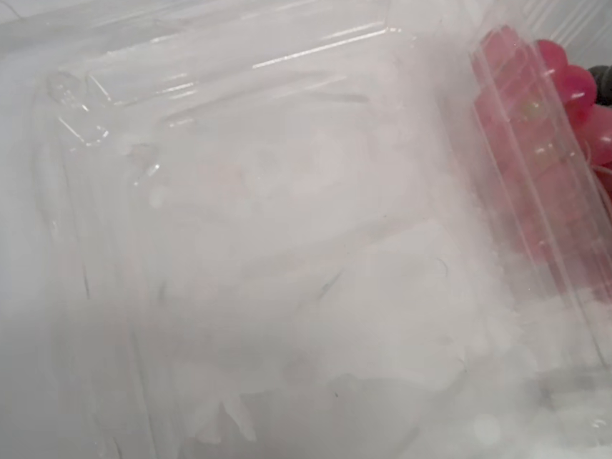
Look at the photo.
### Please report the distance between the lens and the point at [112, 107]. [centimetres]
15.9 cm or so.

### Please report the distance between the lens and the point at [63, 322]. [centimetres]
I'd estimate 13.4 cm.

### Is the point at [413, 134] or is the point at [230, 429] the farther one from the camera?
The point at [413, 134] is farther.

### Given the point at [161, 33] and the point at [148, 369], return the one farther from the camera.
That's the point at [161, 33].

